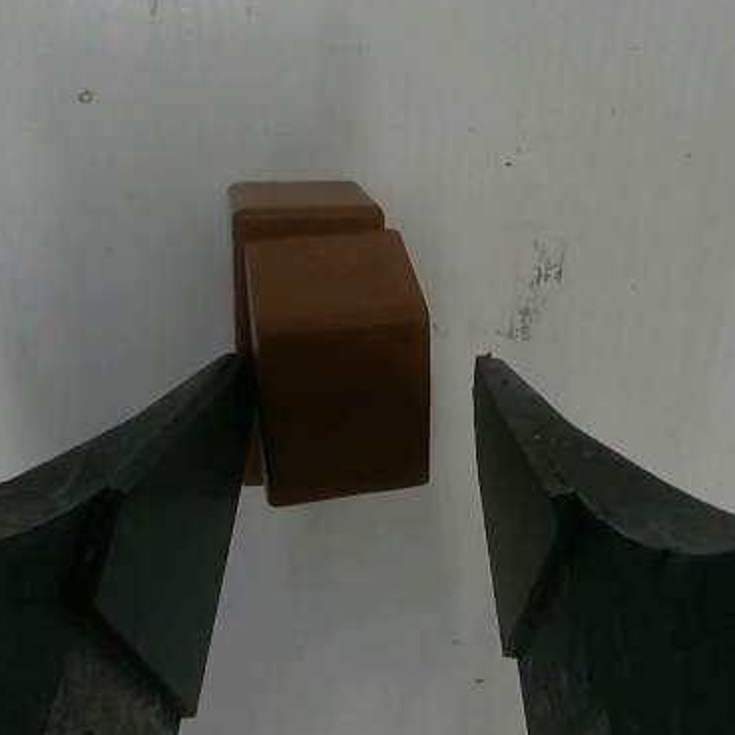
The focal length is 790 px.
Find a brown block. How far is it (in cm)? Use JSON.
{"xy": [339, 317], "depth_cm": 12.9}
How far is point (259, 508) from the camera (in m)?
0.198
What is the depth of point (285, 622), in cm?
21.0
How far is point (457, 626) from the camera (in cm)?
22.5
